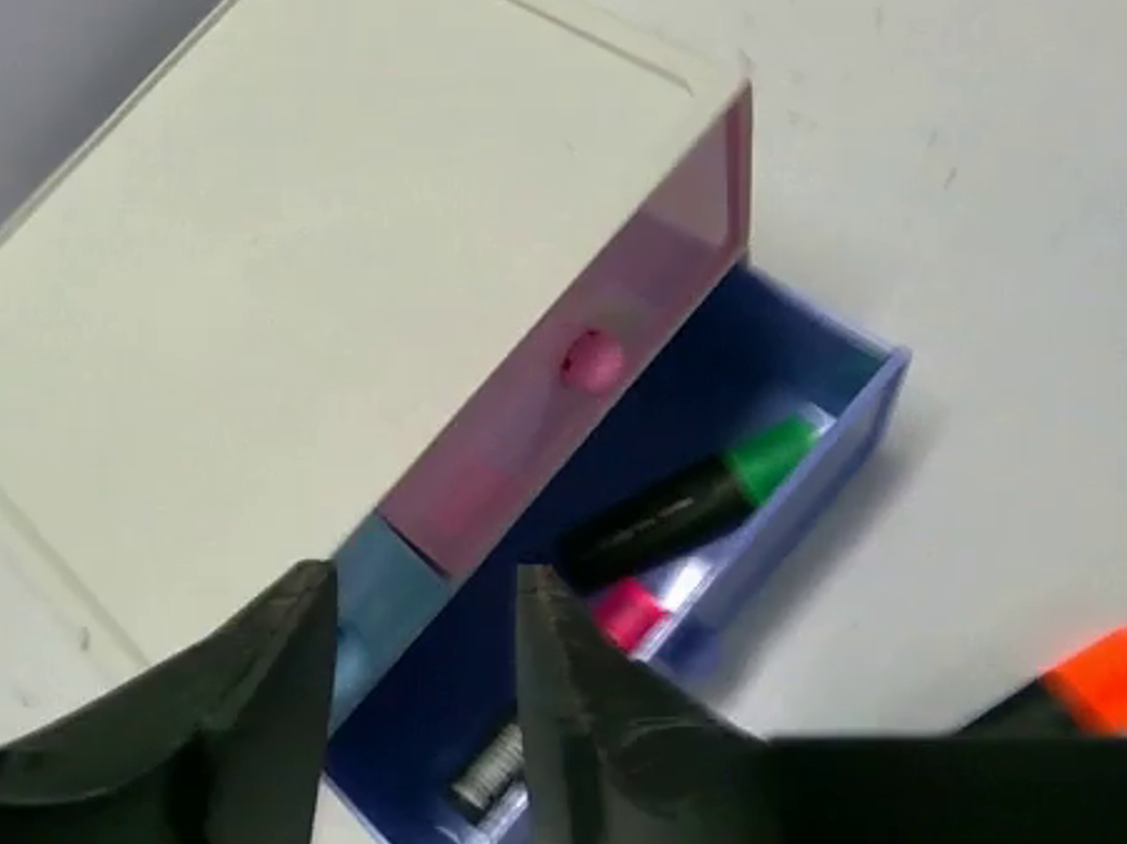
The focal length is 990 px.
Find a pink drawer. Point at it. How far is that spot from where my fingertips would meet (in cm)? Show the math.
Where the fingertips would meet: at (423, 587), depth ≈ 14.9 cm
Pink drawer: at (463, 493), depth ≈ 28.2 cm
Ahead = object depth - fingertip depth = 28.2 - 14.9 = 13.3 cm
Right of the fingertips ≈ 0.7 cm
Down from the fingertips ≈ -1.2 cm
Straight-line distance = √(ahead² + right² + down²) = √(13.3² + 0.7² + (-1.2)²) = 13.4 cm
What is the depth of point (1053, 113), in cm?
40.9
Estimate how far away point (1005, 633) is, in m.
0.343
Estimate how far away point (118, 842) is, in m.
0.062
